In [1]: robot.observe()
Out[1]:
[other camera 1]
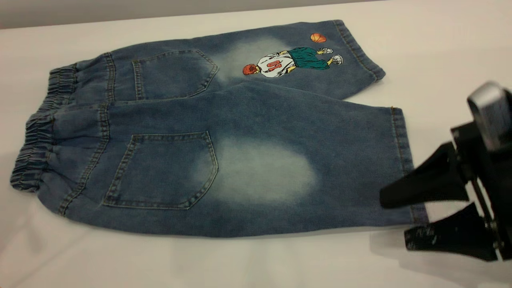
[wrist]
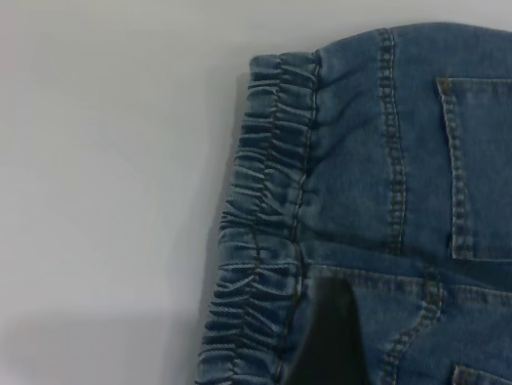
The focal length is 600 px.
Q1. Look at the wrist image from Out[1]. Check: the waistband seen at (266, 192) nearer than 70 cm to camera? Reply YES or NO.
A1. YES

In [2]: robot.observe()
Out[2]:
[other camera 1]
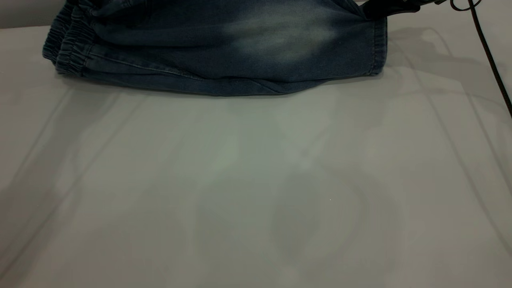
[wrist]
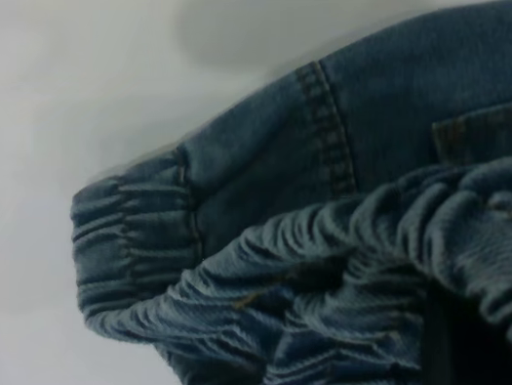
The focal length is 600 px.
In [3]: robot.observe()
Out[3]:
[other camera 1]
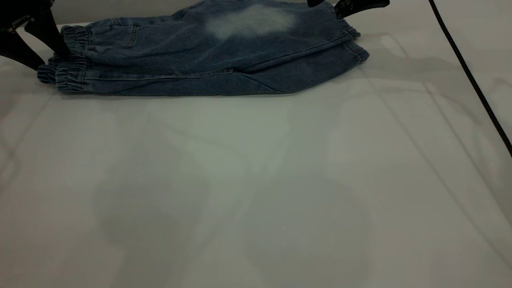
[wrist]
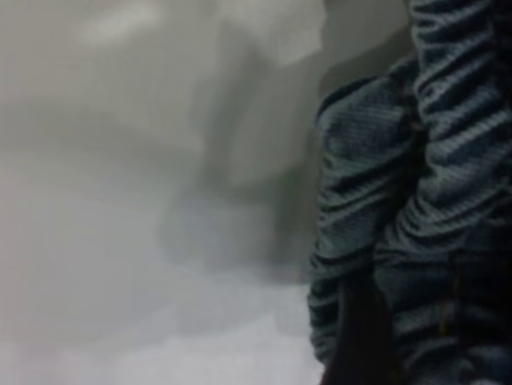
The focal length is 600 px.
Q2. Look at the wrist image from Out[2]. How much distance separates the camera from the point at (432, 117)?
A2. 21.0 cm

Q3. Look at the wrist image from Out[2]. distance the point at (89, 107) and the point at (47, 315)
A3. 8.2 cm

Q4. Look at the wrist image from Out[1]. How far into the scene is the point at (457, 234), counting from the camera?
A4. 35.9 cm

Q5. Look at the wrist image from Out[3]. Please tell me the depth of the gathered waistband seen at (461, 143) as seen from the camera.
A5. 11.7 cm

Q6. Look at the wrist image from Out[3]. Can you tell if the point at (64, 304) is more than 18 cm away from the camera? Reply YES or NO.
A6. NO

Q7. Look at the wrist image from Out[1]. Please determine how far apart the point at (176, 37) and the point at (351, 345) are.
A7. 29.9 cm

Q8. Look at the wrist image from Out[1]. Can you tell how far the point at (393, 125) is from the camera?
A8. 36.6 cm

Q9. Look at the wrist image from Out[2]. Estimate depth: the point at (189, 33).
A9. 22.2 cm

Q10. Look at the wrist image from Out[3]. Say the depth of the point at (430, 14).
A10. 11.8 cm

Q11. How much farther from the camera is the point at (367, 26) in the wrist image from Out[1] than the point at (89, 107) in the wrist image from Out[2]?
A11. 17.8 cm

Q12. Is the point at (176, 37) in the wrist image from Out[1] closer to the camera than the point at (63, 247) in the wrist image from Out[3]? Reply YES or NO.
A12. NO

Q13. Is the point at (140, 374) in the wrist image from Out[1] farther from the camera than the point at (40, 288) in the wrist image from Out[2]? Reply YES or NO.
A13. YES

